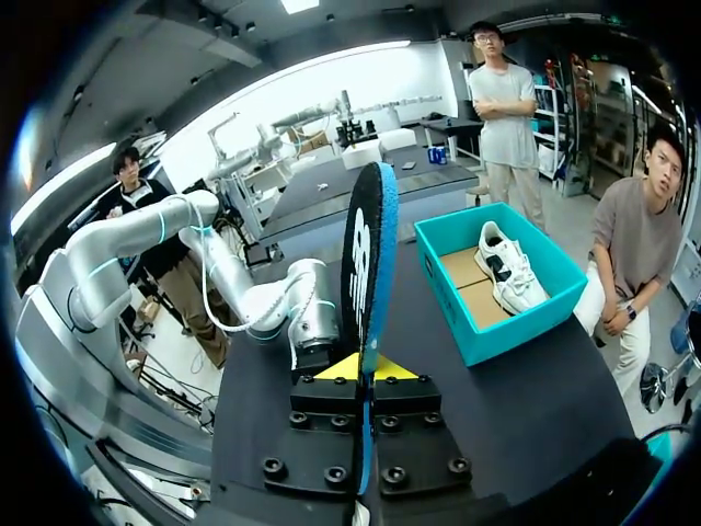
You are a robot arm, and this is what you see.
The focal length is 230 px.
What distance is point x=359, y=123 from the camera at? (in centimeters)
326.2 centimeters
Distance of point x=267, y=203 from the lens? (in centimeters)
244.7 centimeters
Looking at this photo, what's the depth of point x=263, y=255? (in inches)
72.4 inches
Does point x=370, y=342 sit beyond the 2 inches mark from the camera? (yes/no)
yes
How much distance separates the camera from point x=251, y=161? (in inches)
56.2 inches
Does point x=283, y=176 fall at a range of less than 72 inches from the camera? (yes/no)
no
